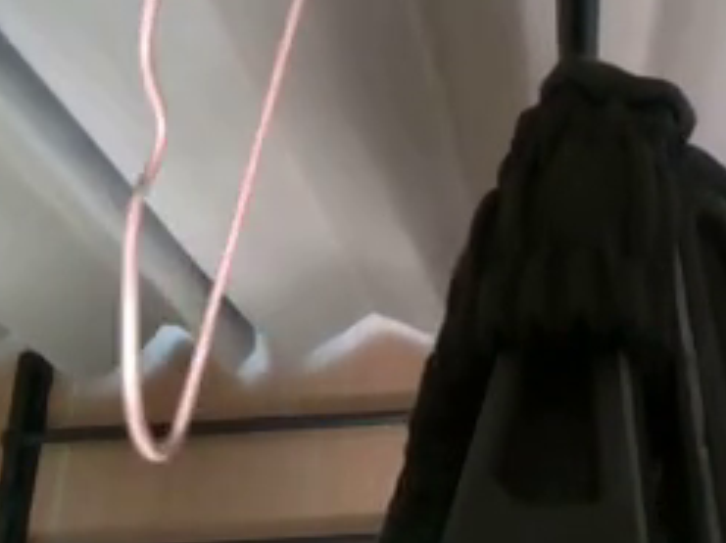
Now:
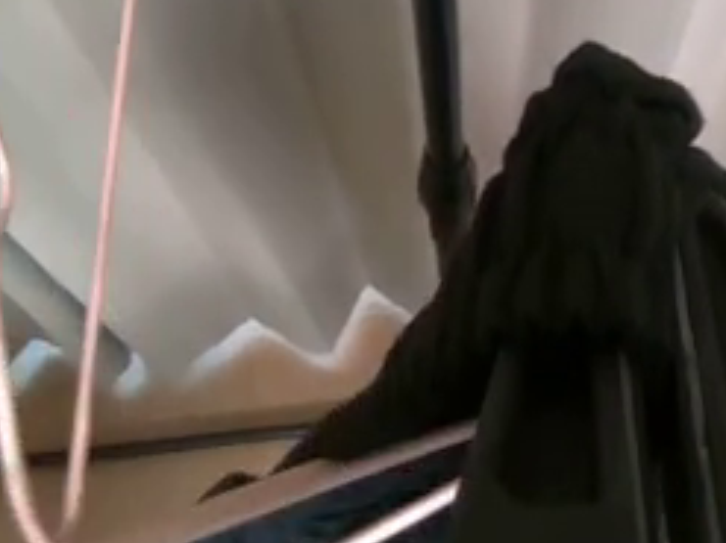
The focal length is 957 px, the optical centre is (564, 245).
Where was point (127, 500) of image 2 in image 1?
[248, 476]
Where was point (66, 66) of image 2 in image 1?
[216, 60]
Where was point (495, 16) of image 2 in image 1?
[622, 17]
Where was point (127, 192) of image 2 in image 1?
[264, 181]
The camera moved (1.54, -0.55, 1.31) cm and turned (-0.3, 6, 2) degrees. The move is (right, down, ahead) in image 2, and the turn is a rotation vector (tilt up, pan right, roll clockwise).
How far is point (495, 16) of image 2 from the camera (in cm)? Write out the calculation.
Same point in image 1: (622, 17)
Lens distortion: small
Corrected for the turn = (622, 17) rotated by (0.3, -6, -2) degrees = (514, 12)
Parallax in x = 514 - 495 = 19 px
Pixels from centre = 514 - 564 = -50 px
Depth = (focal length * move right - pixels from centre * move ahead) / parallax = (957 * 1.54 - (-50) * 1.31) / 19 = (1473.78 - (-65.5)) / 19 = 1539.28 / 19 = 81.0 cm
